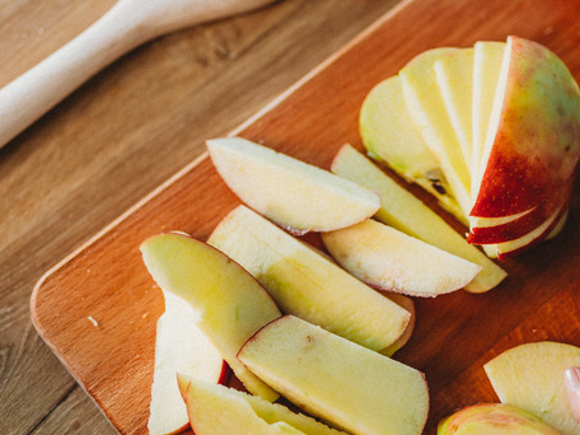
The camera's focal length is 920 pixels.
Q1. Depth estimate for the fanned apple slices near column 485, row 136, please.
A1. 12.4 inches

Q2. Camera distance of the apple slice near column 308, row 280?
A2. 12.6 inches

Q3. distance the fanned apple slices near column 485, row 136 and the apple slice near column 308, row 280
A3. 3.1 inches

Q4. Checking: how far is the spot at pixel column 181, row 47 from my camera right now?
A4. 14.5 inches

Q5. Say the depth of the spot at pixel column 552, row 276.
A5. 13.0 inches

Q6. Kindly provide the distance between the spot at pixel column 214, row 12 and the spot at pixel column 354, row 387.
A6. 6.5 inches

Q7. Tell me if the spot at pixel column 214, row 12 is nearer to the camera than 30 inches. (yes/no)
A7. yes

